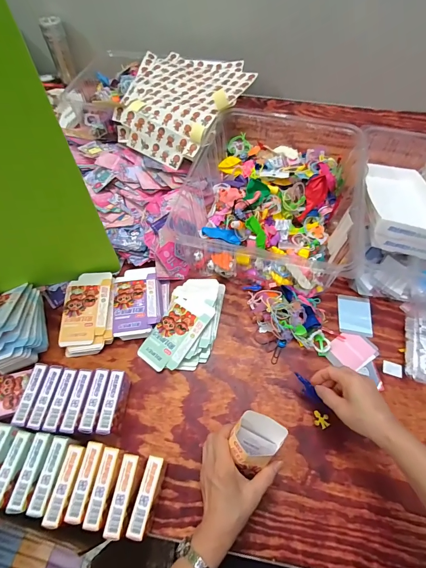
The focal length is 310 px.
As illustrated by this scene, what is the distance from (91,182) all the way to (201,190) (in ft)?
0.89

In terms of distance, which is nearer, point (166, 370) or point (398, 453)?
point (398, 453)

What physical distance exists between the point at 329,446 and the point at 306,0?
6.517 feet

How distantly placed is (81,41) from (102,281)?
1016 mm

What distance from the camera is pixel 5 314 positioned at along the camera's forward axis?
21.83 inches

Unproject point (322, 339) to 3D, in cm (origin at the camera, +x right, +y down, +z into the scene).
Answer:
(20.7, 10.5, 58.2)

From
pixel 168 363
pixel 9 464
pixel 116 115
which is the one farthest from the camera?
pixel 116 115

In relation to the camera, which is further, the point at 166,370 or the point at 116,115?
the point at 116,115

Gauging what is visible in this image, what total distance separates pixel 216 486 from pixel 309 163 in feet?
2.29

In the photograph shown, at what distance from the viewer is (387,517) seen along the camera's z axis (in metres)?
0.44

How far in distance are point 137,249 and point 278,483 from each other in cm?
50.1

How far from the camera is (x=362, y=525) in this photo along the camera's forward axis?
0.44 m

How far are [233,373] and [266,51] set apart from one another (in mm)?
1981

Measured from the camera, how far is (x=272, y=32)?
1708 millimetres

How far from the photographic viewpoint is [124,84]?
2.969ft

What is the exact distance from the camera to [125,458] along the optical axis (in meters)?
0.43

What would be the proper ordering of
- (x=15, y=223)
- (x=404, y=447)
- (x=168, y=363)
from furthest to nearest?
1. (x=15, y=223)
2. (x=168, y=363)
3. (x=404, y=447)

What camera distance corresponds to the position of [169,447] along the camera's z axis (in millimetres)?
494

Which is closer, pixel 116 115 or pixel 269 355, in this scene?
pixel 269 355

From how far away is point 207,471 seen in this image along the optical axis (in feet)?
1.36

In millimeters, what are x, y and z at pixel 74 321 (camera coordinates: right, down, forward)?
(-265, 72, 587)

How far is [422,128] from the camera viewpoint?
3.295 ft

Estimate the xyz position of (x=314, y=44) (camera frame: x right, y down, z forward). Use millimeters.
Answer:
(544, -1279, 1645)
